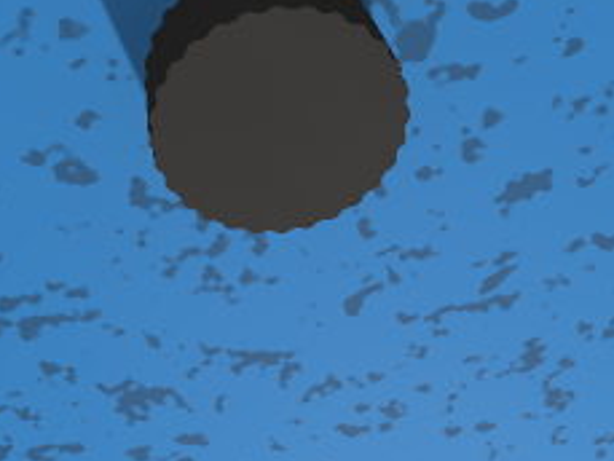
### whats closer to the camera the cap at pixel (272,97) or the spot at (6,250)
cap at pixel (272,97)

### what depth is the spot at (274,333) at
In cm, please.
22

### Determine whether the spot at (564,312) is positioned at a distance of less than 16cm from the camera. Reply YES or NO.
NO

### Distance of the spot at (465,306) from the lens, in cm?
23

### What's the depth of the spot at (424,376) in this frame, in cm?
24

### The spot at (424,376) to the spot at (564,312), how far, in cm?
4

